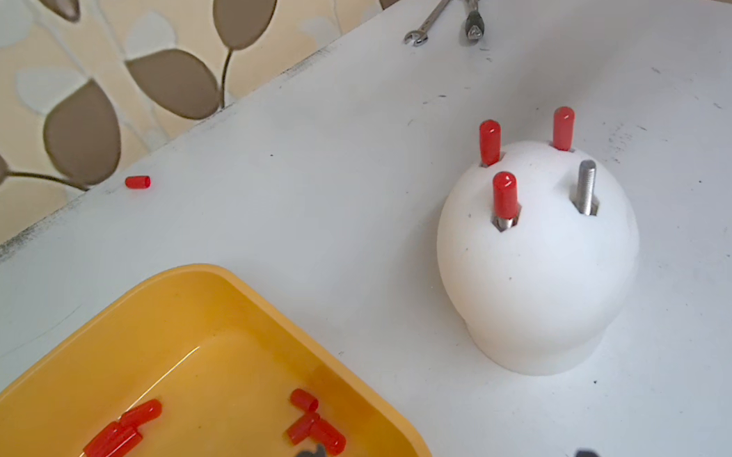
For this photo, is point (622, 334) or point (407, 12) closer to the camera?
point (622, 334)
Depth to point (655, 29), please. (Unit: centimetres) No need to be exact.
48 centimeters
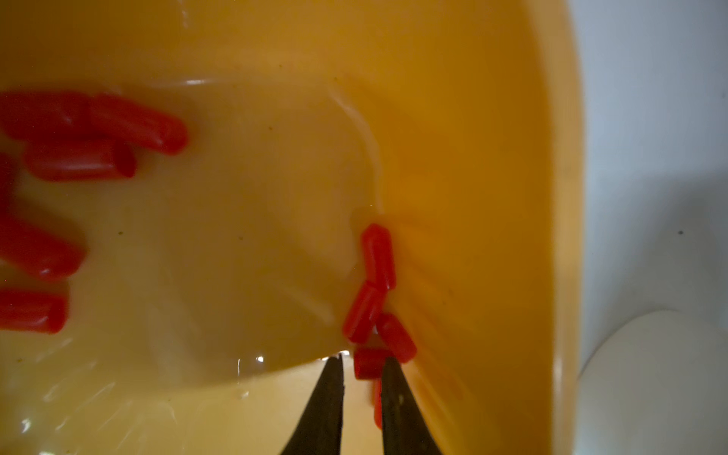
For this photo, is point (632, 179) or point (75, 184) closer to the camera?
point (75, 184)
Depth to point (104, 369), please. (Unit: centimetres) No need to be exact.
9 centimeters
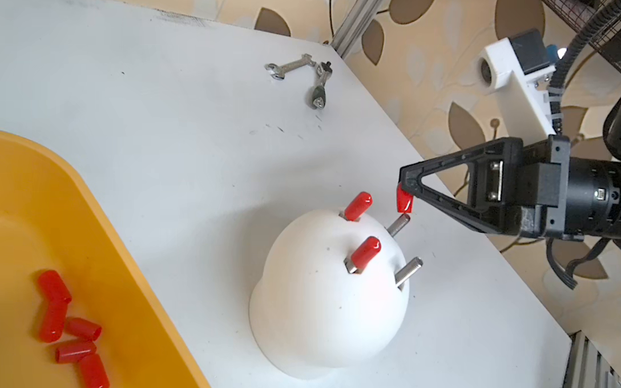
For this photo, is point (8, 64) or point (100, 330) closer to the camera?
point (100, 330)
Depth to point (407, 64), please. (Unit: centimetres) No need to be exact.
80 centimeters
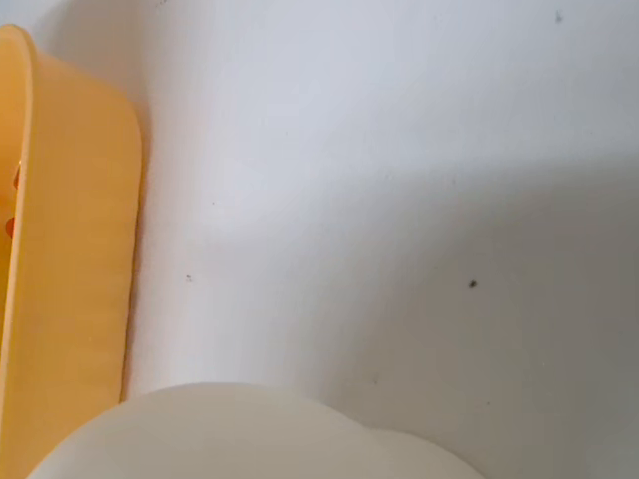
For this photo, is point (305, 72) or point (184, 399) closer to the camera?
point (184, 399)
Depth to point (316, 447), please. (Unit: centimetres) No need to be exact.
12 centimeters
